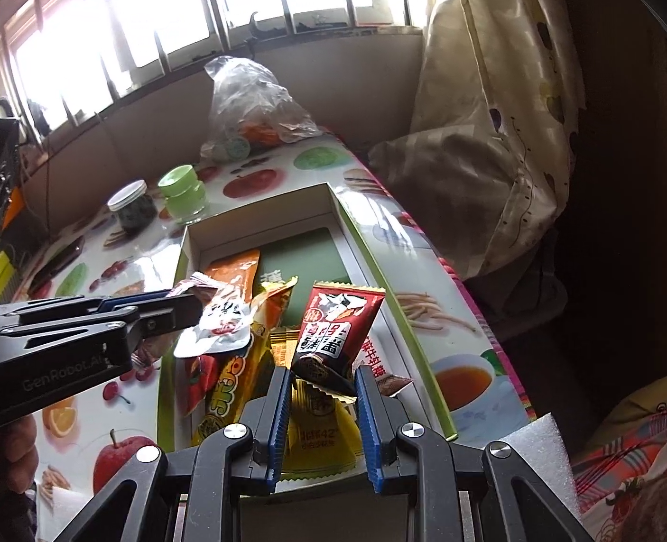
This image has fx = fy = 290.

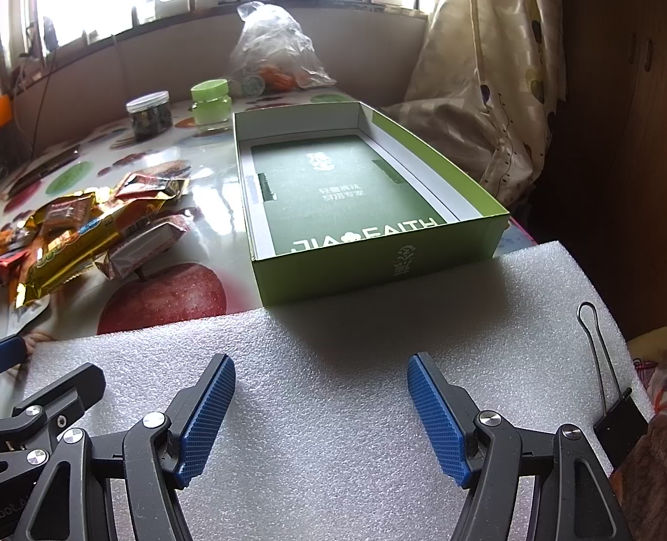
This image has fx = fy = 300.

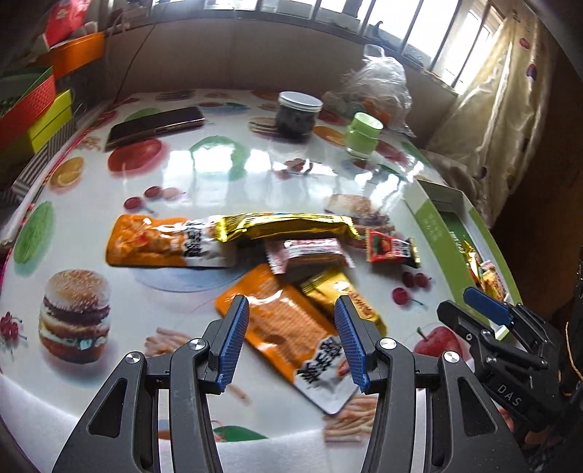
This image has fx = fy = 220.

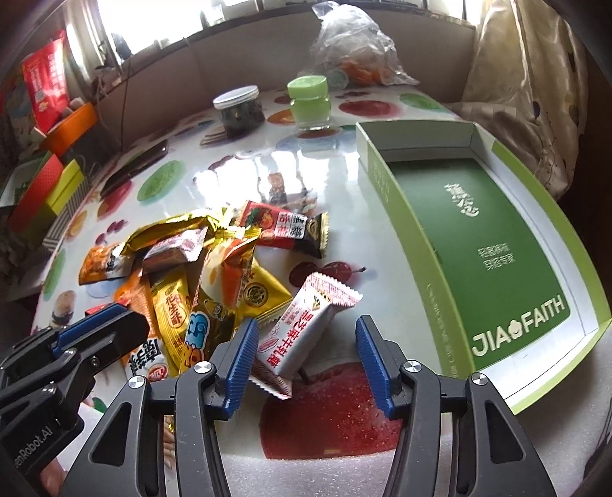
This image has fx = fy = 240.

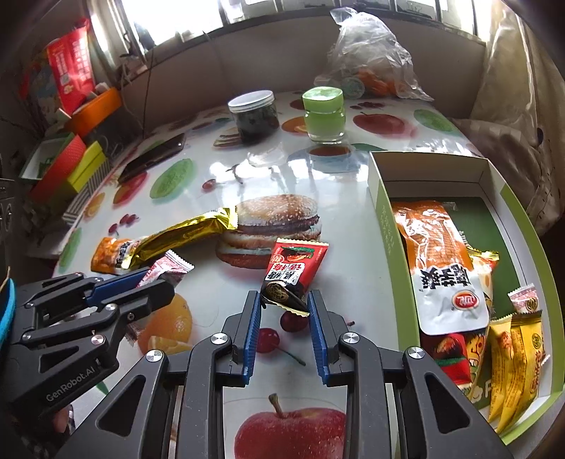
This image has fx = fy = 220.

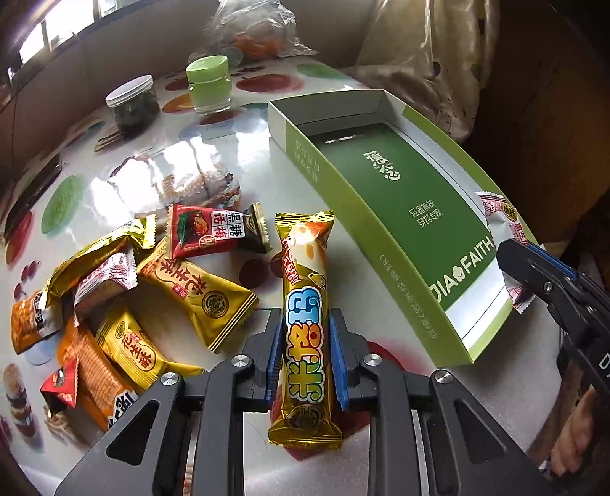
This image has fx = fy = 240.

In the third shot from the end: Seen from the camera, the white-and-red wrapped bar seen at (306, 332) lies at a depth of 11 cm.
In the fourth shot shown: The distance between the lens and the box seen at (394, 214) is 15 cm.
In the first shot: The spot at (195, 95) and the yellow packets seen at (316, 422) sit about 66 cm from each other.
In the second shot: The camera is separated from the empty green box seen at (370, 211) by 21 cm.
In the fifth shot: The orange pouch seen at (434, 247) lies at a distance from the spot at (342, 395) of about 11 cm.
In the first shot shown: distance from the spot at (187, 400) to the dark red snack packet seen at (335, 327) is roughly 10 cm
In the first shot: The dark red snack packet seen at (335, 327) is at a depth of 13 cm.
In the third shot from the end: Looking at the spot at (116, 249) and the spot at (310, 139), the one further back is the spot at (310, 139).
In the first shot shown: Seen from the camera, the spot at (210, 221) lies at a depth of 27 cm.
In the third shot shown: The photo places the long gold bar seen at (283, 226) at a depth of 19 cm.
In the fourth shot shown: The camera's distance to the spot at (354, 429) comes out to 10 cm.
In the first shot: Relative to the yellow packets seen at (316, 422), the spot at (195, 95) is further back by 39 cm.
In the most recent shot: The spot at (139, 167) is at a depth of 18 cm.
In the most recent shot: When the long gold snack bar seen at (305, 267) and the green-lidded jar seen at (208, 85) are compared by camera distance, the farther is the green-lidded jar.
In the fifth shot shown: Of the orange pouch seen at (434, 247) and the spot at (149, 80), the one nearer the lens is the orange pouch seen at (434, 247).
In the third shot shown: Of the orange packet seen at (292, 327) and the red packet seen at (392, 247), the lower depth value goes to the orange packet.
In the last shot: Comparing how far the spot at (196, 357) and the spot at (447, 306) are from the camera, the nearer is the spot at (196, 357).
